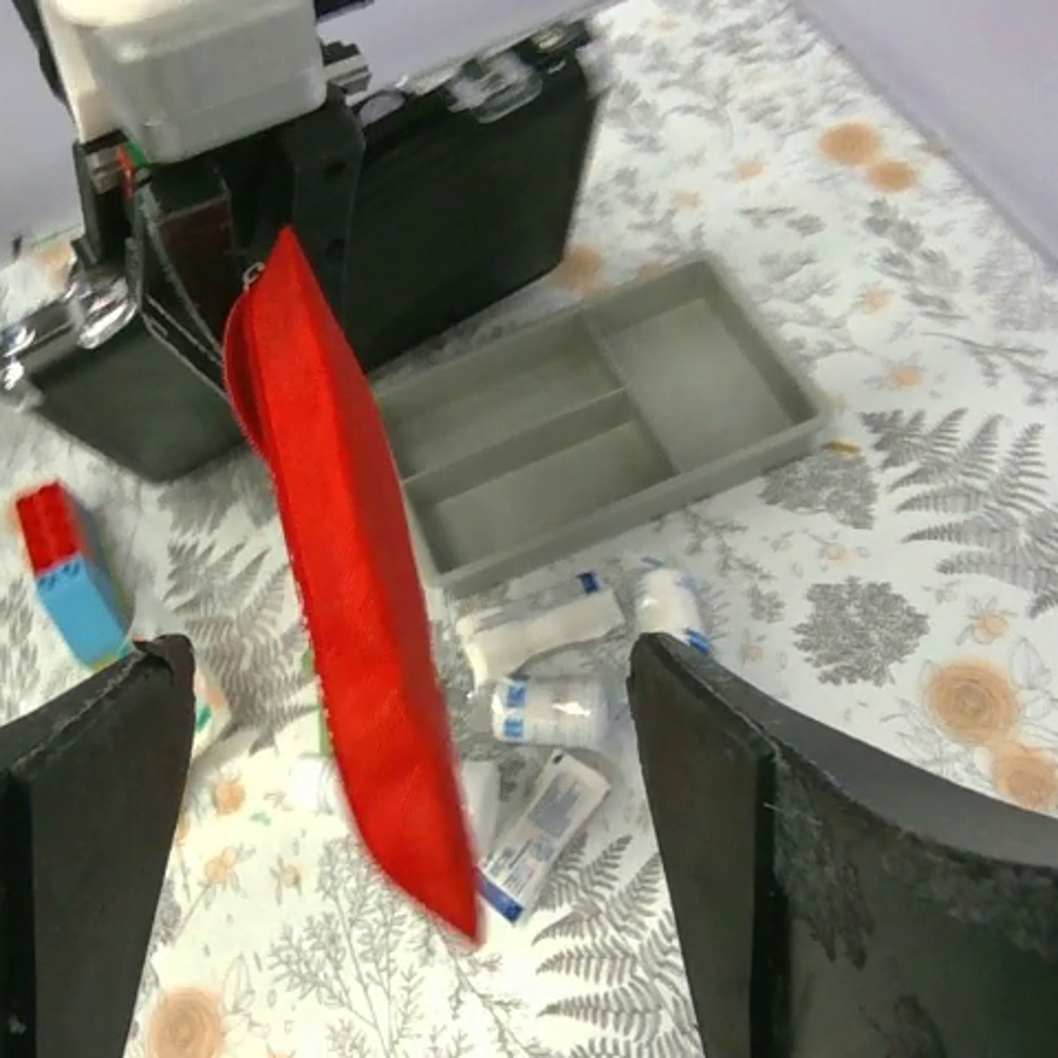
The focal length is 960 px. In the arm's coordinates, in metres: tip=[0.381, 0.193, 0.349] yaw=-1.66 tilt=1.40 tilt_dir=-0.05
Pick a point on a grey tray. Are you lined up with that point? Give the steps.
Grey tray: pixel (624, 408)
Where the gripper would land if lowered straight down: (586, 942)
Error right in the image ≈ 0.048 m
Error up in the image ≈ 0.288 m
Image right, in the arm's axes = (cos(yaw), sin(yaw)) = (cos(-1.66), sin(-1.66)) = (-0.089, -0.996)
Image up, in the arm's axes = (-sin(yaw), cos(yaw)) = (0.996, -0.089)
Move = error right × image right + error up × image up = 0.048 × (-0.089, -0.996) + 0.288 × (0.996, -0.089) = (0.283, -0.073) m
Goal = tip + move = (0.381, 0.193) + (0.283, -0.073) = (0.664, 0.120) m
Length of the move = √(0.283² + (-0.073)²) = 0.292 m
Lined up (within 0.02 m)? 0.292 ≥ 0.02, so no
